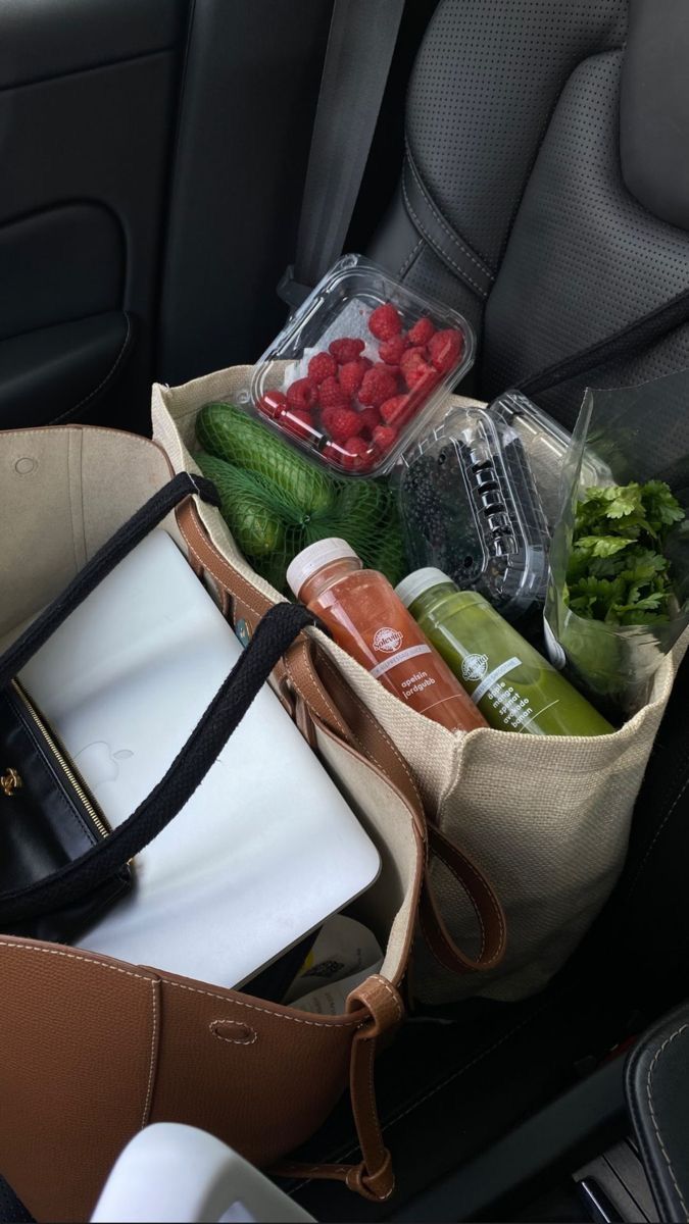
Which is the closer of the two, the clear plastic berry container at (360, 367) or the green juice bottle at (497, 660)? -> the green juice bottle
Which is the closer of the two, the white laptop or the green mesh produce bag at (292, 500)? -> the white laptop
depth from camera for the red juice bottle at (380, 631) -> 36.0 in
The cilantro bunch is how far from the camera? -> 37.0 in
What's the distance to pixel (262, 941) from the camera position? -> 33.6 in
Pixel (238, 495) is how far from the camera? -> 41.0 in
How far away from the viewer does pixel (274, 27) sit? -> 44.7 in
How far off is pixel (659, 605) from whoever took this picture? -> 36.3 in
